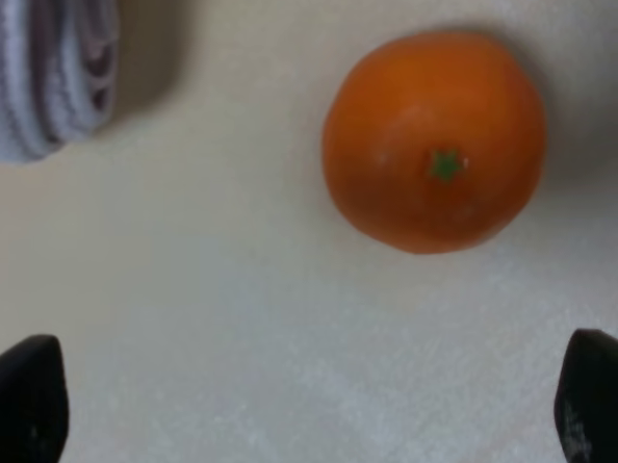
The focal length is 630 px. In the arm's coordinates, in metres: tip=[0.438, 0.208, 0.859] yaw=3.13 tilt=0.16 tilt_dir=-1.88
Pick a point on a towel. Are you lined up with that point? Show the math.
Towel: at (36, 31)
Where the gripper would land: (283, 214)
Offset right in the image: about -0.068 m
Offset up in the image: about 0.068 m
Image right, in the arm's axes = (cos(yaw), sin(yaw)) = (cos(3.13), sin(3.13)) = (-1.000, 0.012)
Image up, in the arm's axes = (-sin(yaw), cos(yaw)) = (-0.012, -1.000)
Move = offset right * image right + offset up * image up = -0.068 * (-1.000, 0.012) + 0.068 * (-0.012, -1.000) = (0.067, -0.069) m
Goal = tip + move = (0.438, 0.208) + (0.067, -0.069) = (0.505, 0.139) m
Length of the move = sqrt(0.067^2 + (-0.069)^2) = 0.096 m
Lined up (within 0.02 m)? 0.096 >= 0.02, so no
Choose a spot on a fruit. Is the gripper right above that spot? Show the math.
Fruit: at (434, 142)
Where the gripper would land: (283, 214)
Offset right in the image: about 0.045 m
Offset up in the image: about 0.036 m
Image right, in the arm's axes = (cos(yaw), sin(yaw)) = (cos(3.13), sin(3.13)) = (-1.000, 0.012)
Image up, in the arm's axes = (-sin(yaw), cos(yaw)) = (-0.012, -1.000)
Move = offset right * image right + offset up * image up = 0.045 * (-1.000, 0.012) + 0.036 * (-0.012, -1.000) = (-0.045, -0.035) m
Goal = tip + move = (0.438, 0.208) + (-0.045, -0.035) = (0.393, 0.173) m
Length of the move = sqrt((-0.045)^2 + (-0.035)^2) = 0.057 m
Lined up (within 0.02 m)? 0.057 >= 0.02, so no
